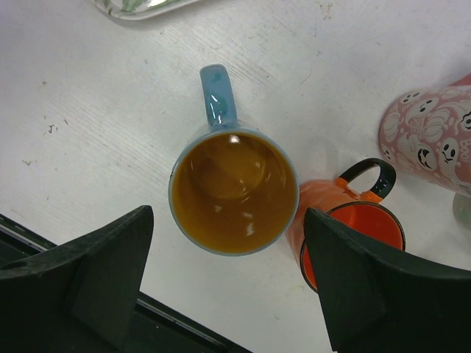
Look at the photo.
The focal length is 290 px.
**Question:** If the camera were level and pointing due north, would the orange mug at (x=377, y=218) be toward the west or east?
**Answer:** east

**Question:** Measuring in pixels up from the bottom edge of the photo, is the pink ghost-print mug at (x=425, y=125) at a greater height than the orange mug at (x=377, y=218)?
**Answer:** yes

**Question:** Rotate the picture 90 degrees clockwise. Does the blue mug at (x=234, y=187) end up below or above the orange mug at (x=377, y=218)?
**Answer:** above

**Question:** So that the arms' paths don't cross, which object should the left-hand arm in the image handle, the pink ghost-print mug at (x=425, y=125) or the blue mug at (x=234, y=187)?
**Answer:** the blue mug

**Question:** If the photo is cropped starting at the upper edge, would the pink ghost-print mug at (x=425, y=125) be removed before the orange mug at (x=377, y=218)?
**Answer:** yes

